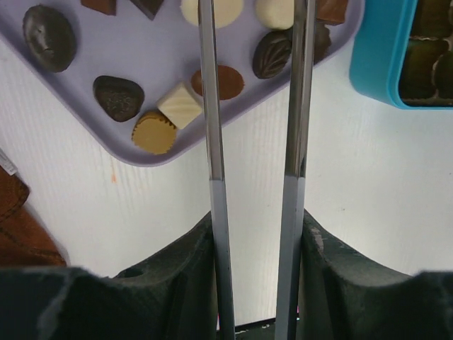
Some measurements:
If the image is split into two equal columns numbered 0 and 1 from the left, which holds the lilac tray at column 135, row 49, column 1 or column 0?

column 0

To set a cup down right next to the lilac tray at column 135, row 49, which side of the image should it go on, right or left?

left

